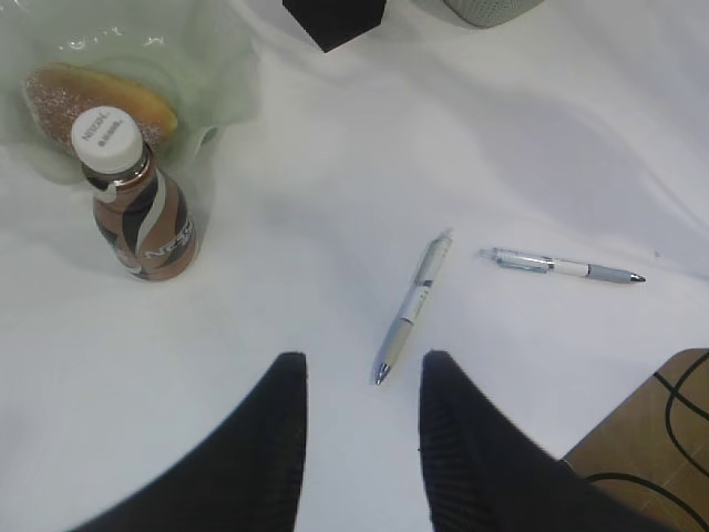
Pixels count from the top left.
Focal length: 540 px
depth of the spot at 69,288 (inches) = 16.1
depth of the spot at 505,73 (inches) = 21.8
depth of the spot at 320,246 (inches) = 17.9
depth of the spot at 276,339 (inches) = 16.5
